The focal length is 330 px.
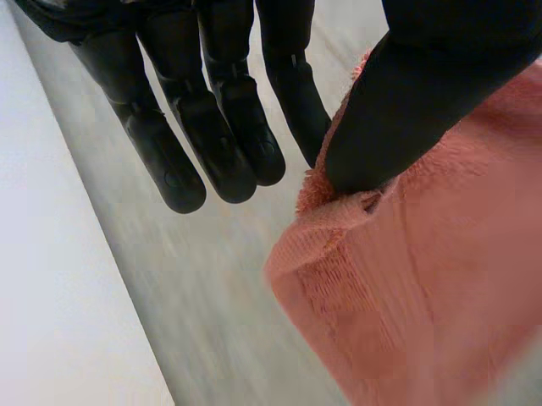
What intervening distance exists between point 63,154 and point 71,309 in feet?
1.095

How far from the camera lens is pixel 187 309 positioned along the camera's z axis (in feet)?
1.858

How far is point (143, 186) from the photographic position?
2.078 ft

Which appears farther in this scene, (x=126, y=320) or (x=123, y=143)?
(x=123, y=143)

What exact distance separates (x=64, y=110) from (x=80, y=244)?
0.326 metres

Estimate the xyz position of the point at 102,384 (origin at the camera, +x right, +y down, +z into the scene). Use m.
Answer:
(-0.218, 0.231, 0.426)

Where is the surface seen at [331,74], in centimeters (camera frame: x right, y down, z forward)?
(11.5, -25.2, 63.6)

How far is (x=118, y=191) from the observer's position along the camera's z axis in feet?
2.094

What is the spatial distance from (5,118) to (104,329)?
1.336 feet

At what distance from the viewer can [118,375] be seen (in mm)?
457

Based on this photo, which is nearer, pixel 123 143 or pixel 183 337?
pixel 183 337

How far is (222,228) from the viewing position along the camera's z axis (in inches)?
23.34

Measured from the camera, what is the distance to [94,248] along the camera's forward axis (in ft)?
1.892

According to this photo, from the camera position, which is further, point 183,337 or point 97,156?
point 97,156

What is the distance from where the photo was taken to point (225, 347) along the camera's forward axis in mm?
543

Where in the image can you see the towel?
(423, 287)

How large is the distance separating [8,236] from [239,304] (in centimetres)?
34.7

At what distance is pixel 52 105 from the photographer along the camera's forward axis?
0.707m
